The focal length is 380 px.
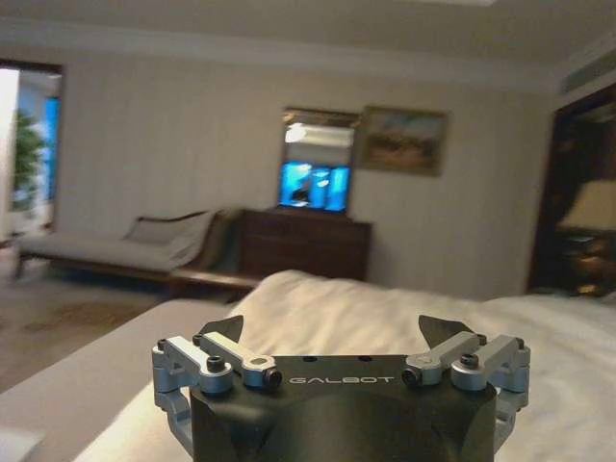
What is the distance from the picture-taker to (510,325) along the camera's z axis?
4.362 ft

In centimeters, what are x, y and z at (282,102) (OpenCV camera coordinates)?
(-27.5, -131.2, 372.2)

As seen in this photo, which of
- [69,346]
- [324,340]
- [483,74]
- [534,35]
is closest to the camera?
[324,340]

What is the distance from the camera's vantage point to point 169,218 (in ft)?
12.722

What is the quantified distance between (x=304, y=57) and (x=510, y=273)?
2904 millimetres

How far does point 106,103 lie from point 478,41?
3570mm

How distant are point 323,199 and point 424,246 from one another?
1094 millimetres

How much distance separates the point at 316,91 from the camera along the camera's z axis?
12.117ft

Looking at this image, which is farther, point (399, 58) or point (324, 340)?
point (399, 58)

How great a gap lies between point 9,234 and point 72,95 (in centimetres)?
200.2

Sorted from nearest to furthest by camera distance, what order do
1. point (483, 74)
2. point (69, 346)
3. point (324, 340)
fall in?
point (324, 340) → point (69, 346) → point (483, 74)

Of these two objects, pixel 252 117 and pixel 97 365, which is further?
pixel 252 117

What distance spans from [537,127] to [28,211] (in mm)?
6099

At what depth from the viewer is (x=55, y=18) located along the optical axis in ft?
11.893

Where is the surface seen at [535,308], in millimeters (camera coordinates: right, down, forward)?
(900, 290, 1512)

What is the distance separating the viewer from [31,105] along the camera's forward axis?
13.264 feet

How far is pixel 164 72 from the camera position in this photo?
377.6 cm

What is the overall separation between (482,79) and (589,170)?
1249mm

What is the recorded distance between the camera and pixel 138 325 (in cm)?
143.6

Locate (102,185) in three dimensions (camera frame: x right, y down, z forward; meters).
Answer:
(-2.148, -0.526, 3.897)

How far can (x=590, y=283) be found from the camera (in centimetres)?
238.1

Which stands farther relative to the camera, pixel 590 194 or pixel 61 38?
pixel 61 38

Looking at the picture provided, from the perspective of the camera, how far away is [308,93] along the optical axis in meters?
3.700
